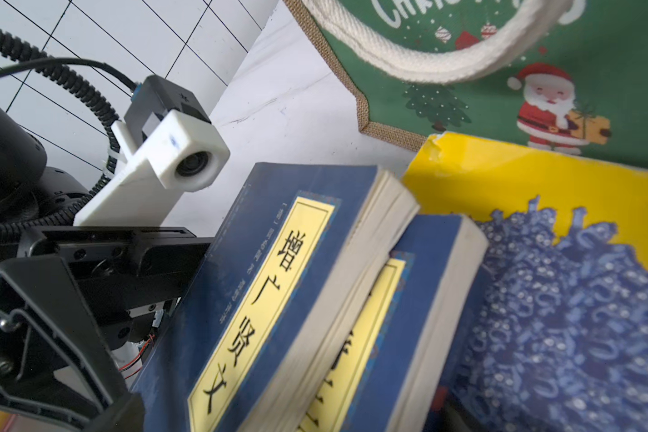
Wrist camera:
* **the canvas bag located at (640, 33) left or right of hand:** right
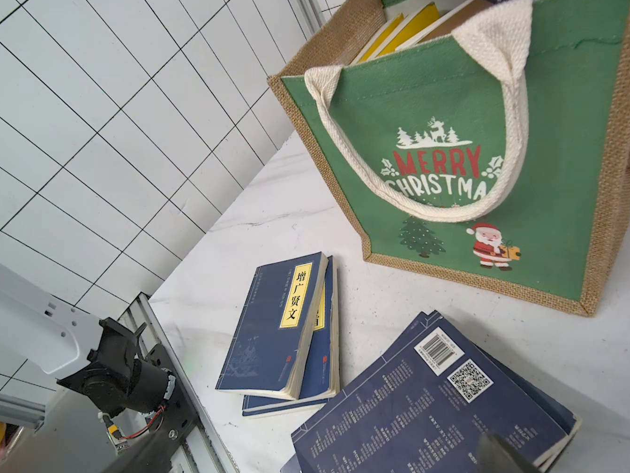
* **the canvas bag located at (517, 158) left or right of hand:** right
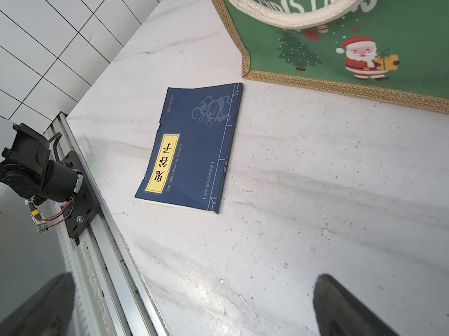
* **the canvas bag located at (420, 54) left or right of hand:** right
